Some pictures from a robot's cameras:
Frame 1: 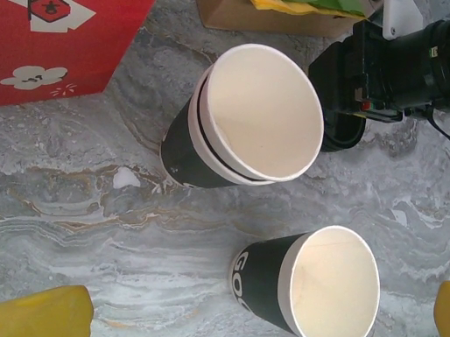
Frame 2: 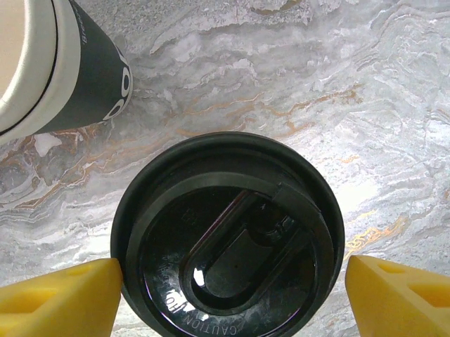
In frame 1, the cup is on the right.
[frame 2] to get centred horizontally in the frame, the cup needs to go right.
